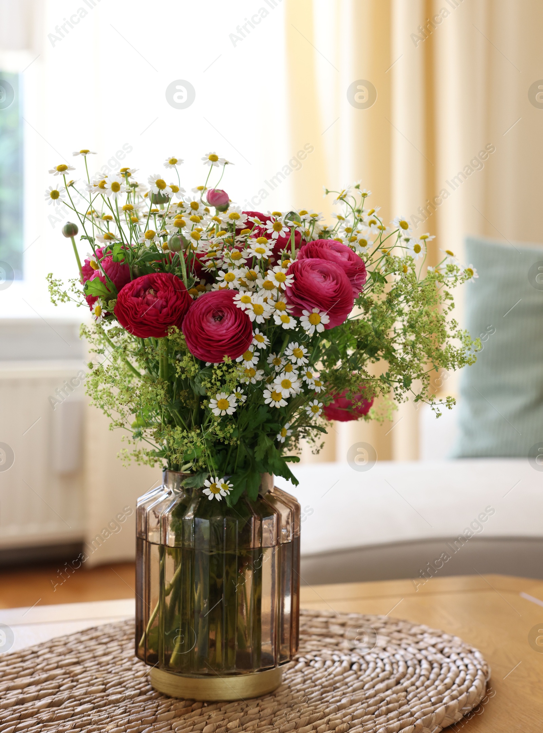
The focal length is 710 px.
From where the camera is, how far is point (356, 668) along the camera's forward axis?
74cm

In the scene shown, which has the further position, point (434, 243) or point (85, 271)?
point (434, 243)

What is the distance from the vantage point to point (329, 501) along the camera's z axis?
135cm

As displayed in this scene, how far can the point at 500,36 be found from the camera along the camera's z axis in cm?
243

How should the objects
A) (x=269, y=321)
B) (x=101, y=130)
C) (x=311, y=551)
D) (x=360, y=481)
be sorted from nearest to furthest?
(x=269, y=321) → (x=311, y=551) → (x=360, y=481) → (x=101, y=130)

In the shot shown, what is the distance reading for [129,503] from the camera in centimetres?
240

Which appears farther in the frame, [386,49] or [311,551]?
[386,49]

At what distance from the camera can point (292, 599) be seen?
67 centimetres

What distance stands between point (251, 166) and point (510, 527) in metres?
1.56

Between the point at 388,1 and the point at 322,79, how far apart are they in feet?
1.11

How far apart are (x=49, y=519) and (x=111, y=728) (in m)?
1.87

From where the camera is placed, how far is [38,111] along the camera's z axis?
7.93 ft

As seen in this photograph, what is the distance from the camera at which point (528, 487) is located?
55.5 inches

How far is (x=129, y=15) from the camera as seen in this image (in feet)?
7.66

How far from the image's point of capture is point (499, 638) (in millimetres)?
839

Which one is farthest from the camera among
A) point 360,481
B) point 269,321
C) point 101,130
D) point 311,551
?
point 101,130

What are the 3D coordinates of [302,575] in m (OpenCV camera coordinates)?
(0.05, 0.36, 1.23)

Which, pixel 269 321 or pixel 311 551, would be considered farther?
pixel 311 551

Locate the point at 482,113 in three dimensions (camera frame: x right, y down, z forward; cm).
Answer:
(73, -87, 243)

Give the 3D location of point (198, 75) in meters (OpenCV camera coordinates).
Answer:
(-0.24, -0.97, 2.36)

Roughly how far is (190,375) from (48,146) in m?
2.09

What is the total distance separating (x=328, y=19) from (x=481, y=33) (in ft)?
1.72

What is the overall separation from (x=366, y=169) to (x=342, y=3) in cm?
55
